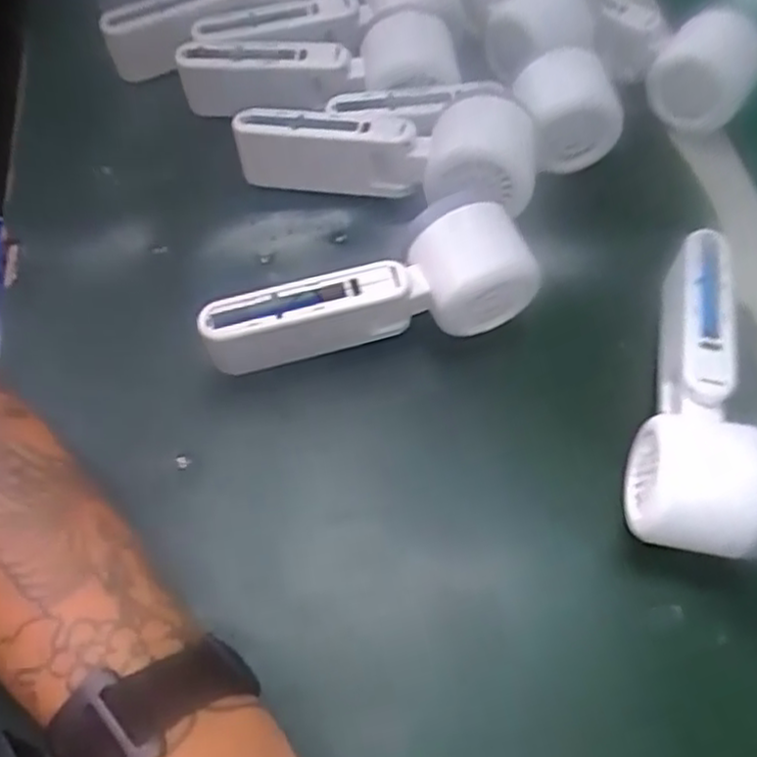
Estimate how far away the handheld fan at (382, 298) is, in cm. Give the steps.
Endpoints: (217, 368), (529, 247)
True size: about 16.4 cm
Size in the image = sqrt((529 - 217)^2 + (368 - 247)^2) = 335 px
Focal length: about 740 px
Distance = focal length * true size / size in the image = 740 * 16.4 / 335 = 36.2 cm
